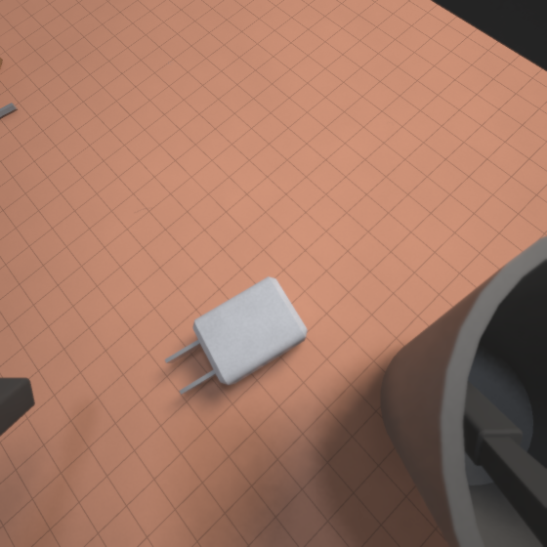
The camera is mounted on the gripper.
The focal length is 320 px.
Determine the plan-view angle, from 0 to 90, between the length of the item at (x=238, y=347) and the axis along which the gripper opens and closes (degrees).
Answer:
Around 30 degrees.
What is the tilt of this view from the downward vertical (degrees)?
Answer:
Around 16 degrees.
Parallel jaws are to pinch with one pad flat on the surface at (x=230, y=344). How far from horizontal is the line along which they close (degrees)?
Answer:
Around 90 degrees.
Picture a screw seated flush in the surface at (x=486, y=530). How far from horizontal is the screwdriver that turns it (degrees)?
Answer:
Around 8 degrees.
